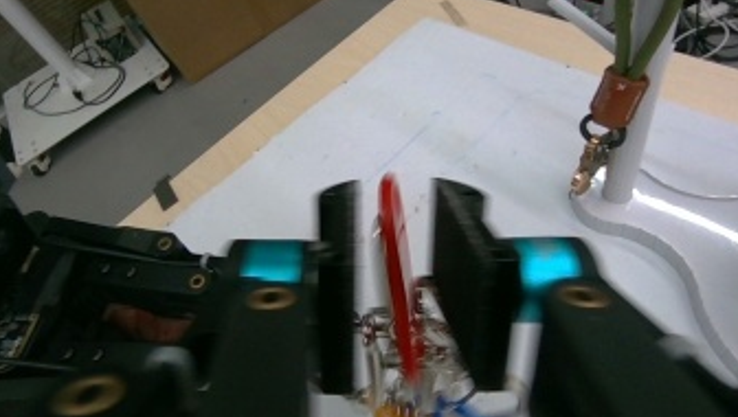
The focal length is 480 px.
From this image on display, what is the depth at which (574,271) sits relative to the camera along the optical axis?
0.083m

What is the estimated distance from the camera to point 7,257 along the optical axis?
153 millimetres

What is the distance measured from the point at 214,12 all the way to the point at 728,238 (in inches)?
69.32

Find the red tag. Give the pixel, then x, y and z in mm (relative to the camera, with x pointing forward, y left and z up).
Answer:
[398, 292], at (121, -7, -21)

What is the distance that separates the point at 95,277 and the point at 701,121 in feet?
1.439

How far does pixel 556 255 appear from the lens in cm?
8.5

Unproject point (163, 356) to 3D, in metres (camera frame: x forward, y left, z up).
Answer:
(0.060, 0.026, -0.019)

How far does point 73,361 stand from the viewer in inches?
5.89

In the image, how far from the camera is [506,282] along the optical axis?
0.084 metres

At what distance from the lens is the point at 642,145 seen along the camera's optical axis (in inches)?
12.20

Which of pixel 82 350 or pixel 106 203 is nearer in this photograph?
pixel 82 350

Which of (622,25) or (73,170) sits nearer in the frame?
(622,25)

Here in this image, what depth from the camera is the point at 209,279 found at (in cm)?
16.6

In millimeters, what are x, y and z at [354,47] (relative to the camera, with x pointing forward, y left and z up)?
(613, 19, 209)

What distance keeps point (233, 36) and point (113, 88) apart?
50.5 cm

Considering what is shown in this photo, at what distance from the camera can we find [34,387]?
14.0cm

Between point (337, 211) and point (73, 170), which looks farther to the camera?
point (73, 170)

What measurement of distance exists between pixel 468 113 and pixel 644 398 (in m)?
0.432
